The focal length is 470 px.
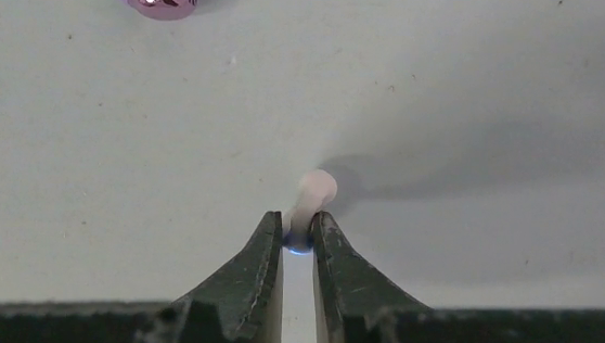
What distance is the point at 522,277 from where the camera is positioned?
0.612 feet

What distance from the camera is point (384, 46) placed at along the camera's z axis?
0.154 metres

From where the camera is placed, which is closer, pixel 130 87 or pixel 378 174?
pixel 130 87

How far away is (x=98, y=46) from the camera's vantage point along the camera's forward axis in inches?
5.54

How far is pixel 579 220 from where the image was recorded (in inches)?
7.24

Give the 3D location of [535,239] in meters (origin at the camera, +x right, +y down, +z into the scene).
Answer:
(0.091, 0.027, 0.183)

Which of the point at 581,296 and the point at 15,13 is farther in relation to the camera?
the point at 581,296

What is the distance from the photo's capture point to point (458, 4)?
155 mm

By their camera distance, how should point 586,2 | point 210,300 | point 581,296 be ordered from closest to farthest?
point 210,300 < point 586,2 < point 581,296

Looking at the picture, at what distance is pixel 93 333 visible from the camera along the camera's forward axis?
0.033 metres

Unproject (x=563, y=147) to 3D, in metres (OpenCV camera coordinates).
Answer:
(0.098, -0.009, 0.175)

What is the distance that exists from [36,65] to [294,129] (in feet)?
0.268

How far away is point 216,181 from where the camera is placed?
15.7 cm

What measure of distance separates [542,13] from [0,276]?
20.4cm

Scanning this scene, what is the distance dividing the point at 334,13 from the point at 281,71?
2.5cm

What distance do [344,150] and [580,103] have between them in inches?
3.57

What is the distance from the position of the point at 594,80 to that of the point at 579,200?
46 mm

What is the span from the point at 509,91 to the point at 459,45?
0.026 m

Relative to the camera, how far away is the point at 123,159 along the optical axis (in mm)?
150

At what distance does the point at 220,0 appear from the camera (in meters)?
0.143

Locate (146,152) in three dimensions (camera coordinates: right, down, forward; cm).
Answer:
(-5.0, -0.6, 15.1)

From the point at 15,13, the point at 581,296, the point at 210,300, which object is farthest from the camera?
the point at 581,296
